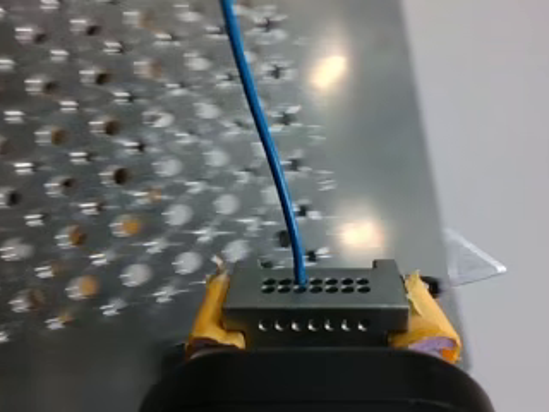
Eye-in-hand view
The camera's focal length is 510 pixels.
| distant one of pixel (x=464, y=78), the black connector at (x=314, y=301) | Pixel (x=464, y=78) |
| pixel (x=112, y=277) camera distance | 20.6 cm |
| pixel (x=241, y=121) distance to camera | 21.7 cm |
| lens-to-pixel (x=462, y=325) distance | 22.6 cm |
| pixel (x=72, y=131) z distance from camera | 20.8 cm |
